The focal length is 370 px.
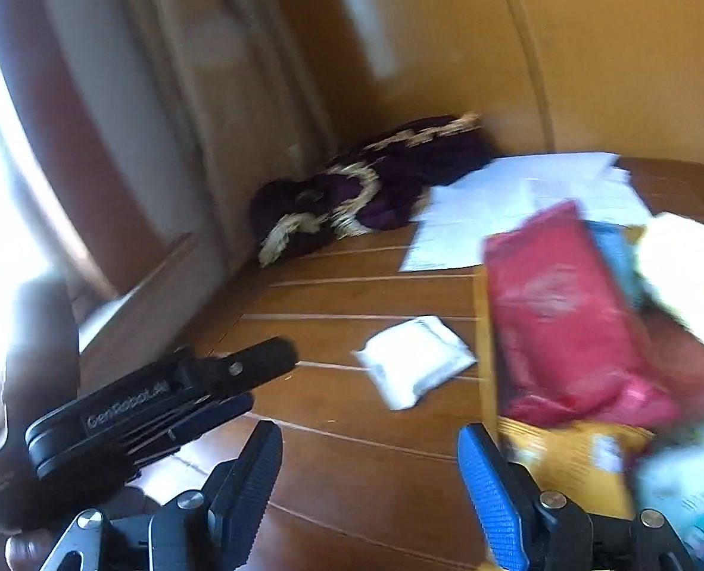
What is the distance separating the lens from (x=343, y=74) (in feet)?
2.033

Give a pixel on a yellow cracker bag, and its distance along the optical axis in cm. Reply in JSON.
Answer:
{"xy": [578, 448], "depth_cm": 12.1}

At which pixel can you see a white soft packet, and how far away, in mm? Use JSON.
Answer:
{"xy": [417, 361], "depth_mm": 270}

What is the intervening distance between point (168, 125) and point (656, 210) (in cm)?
68.2

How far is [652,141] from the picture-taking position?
434 mm

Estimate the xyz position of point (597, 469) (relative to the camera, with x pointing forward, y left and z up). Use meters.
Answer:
(0.108, -0.098, -0.070)

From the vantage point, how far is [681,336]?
0.459 ft

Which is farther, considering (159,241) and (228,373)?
(159,241)

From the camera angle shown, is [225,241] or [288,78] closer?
[225,241]

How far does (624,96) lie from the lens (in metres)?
0.418

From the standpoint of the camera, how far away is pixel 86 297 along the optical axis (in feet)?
1.451

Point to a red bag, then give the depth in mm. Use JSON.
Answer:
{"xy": [554, 329], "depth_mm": 174}

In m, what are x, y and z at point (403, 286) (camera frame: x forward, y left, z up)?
(0.371, -0.052, -0.001)

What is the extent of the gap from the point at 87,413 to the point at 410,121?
0.616 metres

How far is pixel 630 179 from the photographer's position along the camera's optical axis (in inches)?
15.94

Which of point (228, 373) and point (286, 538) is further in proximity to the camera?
point (286, 538)

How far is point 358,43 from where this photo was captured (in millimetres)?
569

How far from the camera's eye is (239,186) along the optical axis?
0.517 metres

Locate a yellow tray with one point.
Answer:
[483,341]

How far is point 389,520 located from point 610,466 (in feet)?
0.432

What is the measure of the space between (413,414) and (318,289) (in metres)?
0.220
